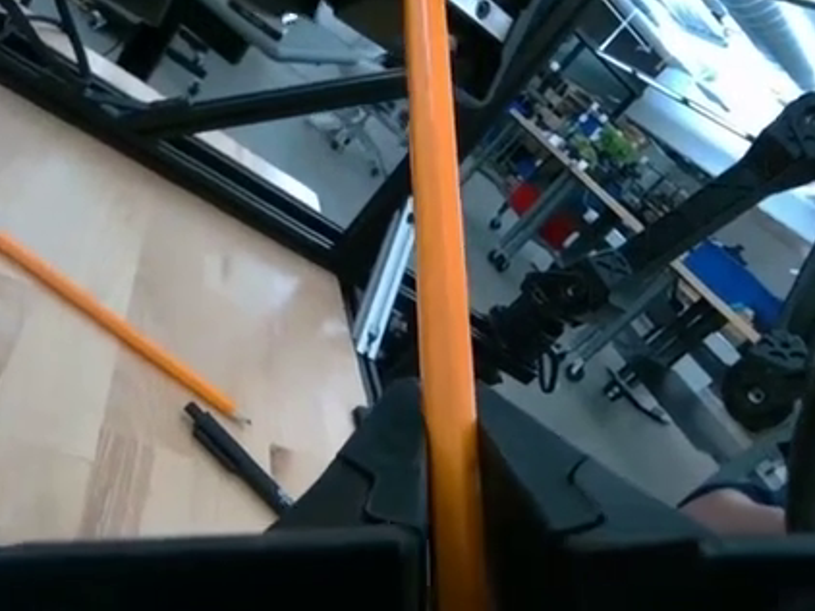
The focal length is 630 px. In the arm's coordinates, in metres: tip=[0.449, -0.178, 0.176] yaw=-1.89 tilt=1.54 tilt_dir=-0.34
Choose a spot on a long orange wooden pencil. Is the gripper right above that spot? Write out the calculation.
Long orange wooden pencil: pixel (421, 167)
Spot straight below the gripper: below the image
Gap right in the image ≈ -0.026 m
Gap up in the image ≈ 0.009 m
Image right, in the arm's axes = (cos(yaw), sin(yaw)) = (cos(-1.89), sin(-1.89)) = (-0.314, -0.949)
Image up, in the arm's axes = (-sin(yaw), cos(yaw)) = (0.949, -0.314)
Move = gap right × image right + gap up × image up = -0.026 × (-0.314, -0.949) + 0.009 × (0.949, -0.314) = (0.017, 0.022) m
Goal = tip + move = (0.449, -0.178) + (0.017, 0.022) = (0.466, -0.156) m
Distance to move = √(0.017² + 0.022²) = 0.028 m
Lined up (within 0.02 m)? 0.028 ≥ 0.02, so no
